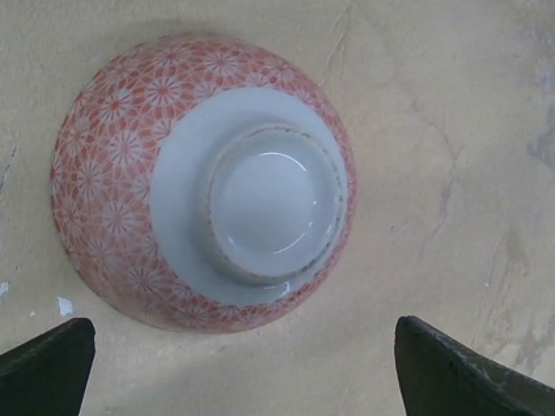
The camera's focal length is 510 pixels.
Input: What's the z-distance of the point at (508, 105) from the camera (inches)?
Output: 11.0
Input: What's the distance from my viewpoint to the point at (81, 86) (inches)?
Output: 7.0
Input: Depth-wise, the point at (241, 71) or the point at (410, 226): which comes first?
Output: point at (241, 71)
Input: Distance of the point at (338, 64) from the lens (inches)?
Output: 8.9
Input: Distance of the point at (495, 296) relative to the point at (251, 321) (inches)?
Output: 7.1
